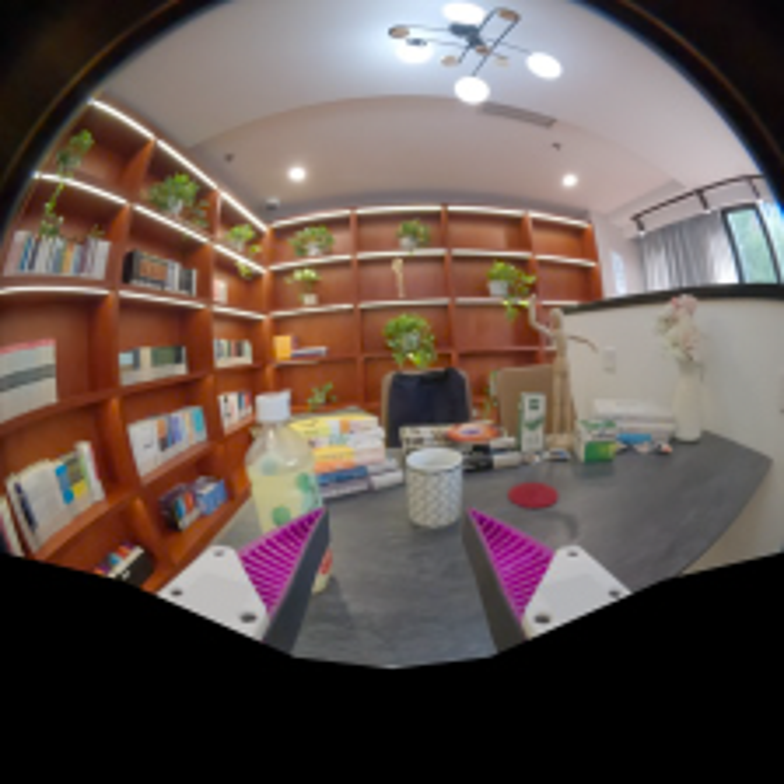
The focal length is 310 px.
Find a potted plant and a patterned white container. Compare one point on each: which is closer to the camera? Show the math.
Potted plant: at (411, 337), depth ~ 245.4 cm
Patterned white container: at (435, 477), depth ~ 38.3 cm
Compare the depths: 38.3 < 245.4
Closer to the camera: patterned white container
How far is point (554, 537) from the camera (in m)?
0.324
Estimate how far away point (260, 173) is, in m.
1.709
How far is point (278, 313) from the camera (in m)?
2.553
